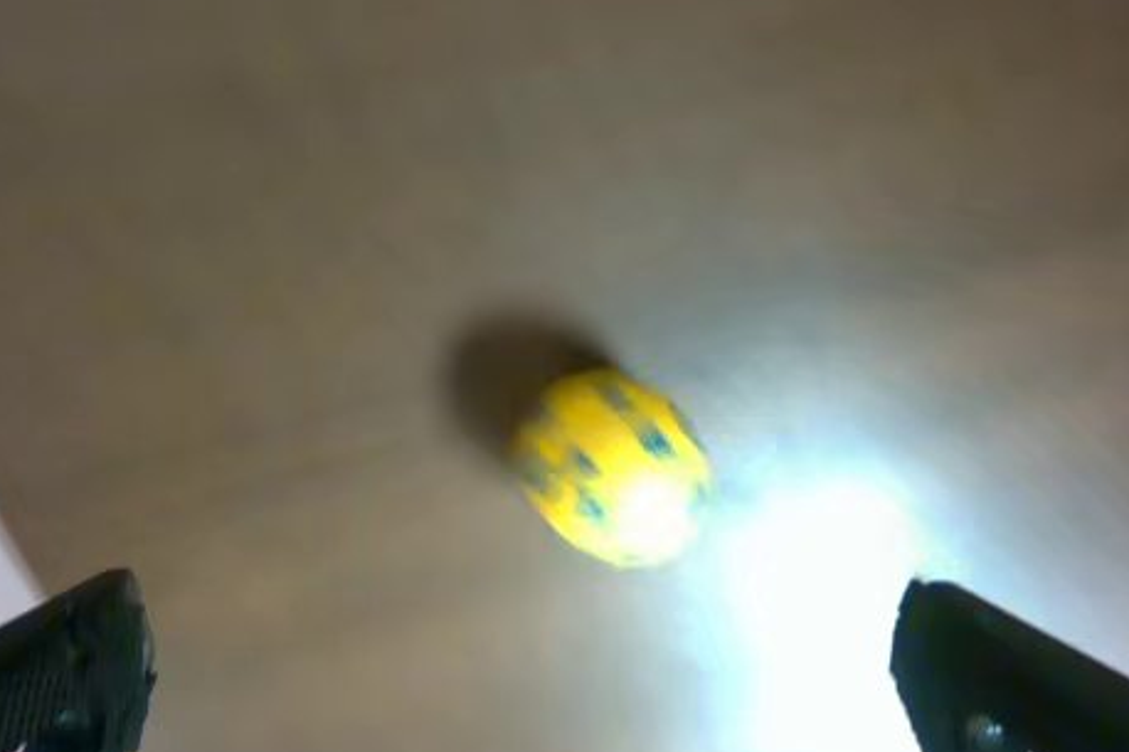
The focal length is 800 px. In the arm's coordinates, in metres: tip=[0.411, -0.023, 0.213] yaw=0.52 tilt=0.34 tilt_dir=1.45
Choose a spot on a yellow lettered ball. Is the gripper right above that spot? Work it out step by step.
Yellow lettered ball: pixel (615, 462)
Spot straight below the gripper: (418, 324)
Error right in the image ≈ 0.060 m
Error up in the image ≈ -0.038 m
Image right, in the arm's axes = (cos(yaw), sin(yaw)) = (cos(0.52), sin(0.52)) = (0.868, 0.497)
Image up, in the arm's axes = (-sin(yaw), cos(yaw)) = (-0.497, 0.868)
Move = error right × image right + error up × image up = 0.060 × (0.868, 0.497) + (-0.038) × (-0.497, 0.868) = (0.071, -0.003) m
Goal = tip + move = (0.411, -0.023) + (0.071, -0.003) = (0.482, -0.026) m
Length of the move = √(0.071² + (-0.003)²) = 0.071 m
Lined up (within 0.02 m)? 0.071 ≥ 0.02, so no
